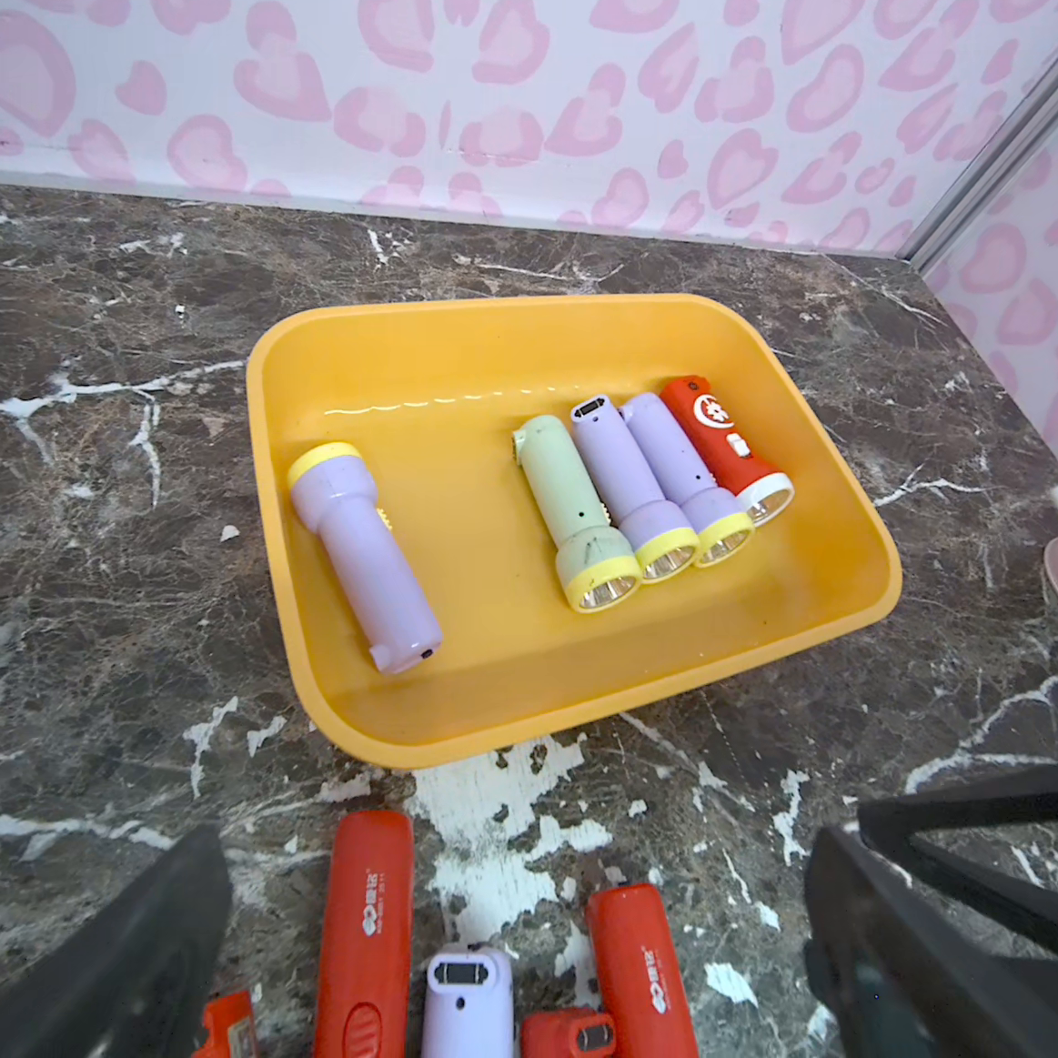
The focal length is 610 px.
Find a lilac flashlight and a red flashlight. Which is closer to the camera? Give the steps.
Lilac flashlight: at (336, 495), depth ≈ 33.2 cm
Red flashlight: at (742, 472), depth ≈ 41.4 cm
Comparison: 33.2 < 41.4
Closer: lilac flashlight
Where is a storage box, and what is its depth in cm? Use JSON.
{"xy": [420, 381], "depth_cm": 41.2}
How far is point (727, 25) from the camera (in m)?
0.506
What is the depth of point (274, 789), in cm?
29.1
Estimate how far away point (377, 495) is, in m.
0.351
